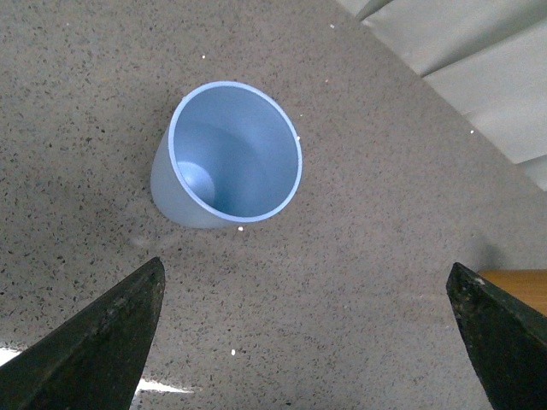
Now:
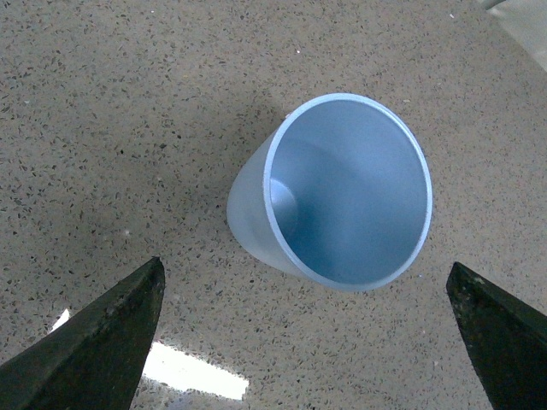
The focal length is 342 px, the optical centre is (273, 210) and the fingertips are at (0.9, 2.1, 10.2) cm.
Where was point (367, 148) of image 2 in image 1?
[254, 126]
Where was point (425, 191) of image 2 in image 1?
[297, 158]
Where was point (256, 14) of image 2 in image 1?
[163, 26]
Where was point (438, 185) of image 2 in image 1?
[333, 162]
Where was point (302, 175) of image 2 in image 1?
[211, 155]
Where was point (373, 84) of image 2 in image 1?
[271, 82]
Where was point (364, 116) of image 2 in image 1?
[245, 101]
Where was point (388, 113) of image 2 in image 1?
[262, 95]
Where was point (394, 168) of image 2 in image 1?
[275, 142]
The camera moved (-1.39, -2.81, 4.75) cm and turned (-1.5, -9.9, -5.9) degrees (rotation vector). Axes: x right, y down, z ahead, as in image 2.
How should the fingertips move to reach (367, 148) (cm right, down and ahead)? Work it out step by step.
In image 1: (254, 126)
Lens distortion: small
With the camera's turn undone = (254, 126) rotated by (1.5, 9.9, 5.9) degrees = (323, 117)
Parallax in x = 323 - 367 = -44 px
Pixels from centre = 323 - 273 = 50 px
Depth = (focal length · move right - pixels from centre · move ahead) / parallax = (342 · (-1.39) - 50 · 4.75) / (-44) = (-475.38 - 237.5) / (-44) = -712.88 / (-44) = 16.2 cm
Right of the camera = (x - centre x) · depth / focal length = (367 - 273) · 16.2 / 342 = 4.5 cm
Down from the camera = (y - centre y) · depth / focal length = (148 - 210) · 16.2 / 342 = -2.9 cm
From the fingertips = (right, down, depth) - fingertips = (4.5, -2.9, 16.2) - (0.9, 2.1, 10.2) = (3.6, -5.0, 6.0) cm
Between the fingers? no
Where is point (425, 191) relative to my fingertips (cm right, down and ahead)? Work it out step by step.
In image 1: (297, 158)
Lens distortion: small
With the camera's turn undone = (297, 158) rotated by (1.5, 9.9, 5.9) degrees = (364, 153)
Parallax in x = 364 - 425 = -61 px
Pixels from centre = 364 - 273 = 91 px
Depth = (focal length · move right - pixels from centre · move ahead) / parallax = (342 · (-1.39) - 91 · 4.75) / (-61) = (-475.38 - 432.25) / (-61) = -907.63 / (-61) = 14.9 cm
Right of the camera = (x - centre x) · depth / focal length = (425 - 273) · 14.9 / 342 = 6.6 cm
Down from the camera = (y - centre y) · depth / focal length = (191 - 210) · 14.9 / 342 = -0.8 cm
From the fingertips = (right, down, depth) - fingertips = (6.6, -0.8, 14.9) - (0.9, 2.1, 10.2) = (5.7, -2.9, 4.7) cm
Between the fingers? no
